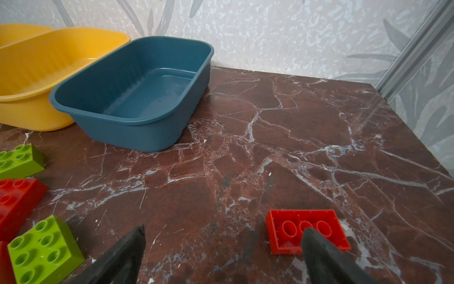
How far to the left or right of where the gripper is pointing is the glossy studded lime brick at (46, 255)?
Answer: Left 14.4 cm.
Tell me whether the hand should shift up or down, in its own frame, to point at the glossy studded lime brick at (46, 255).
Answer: Down.
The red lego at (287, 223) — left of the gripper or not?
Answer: No.
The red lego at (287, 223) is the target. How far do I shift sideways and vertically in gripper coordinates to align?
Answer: Right 6.4 cm, down 4.2 cm.
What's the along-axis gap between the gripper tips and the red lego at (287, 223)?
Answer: 4.0 cm.
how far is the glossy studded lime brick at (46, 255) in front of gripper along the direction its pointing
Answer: 1.9 cm.
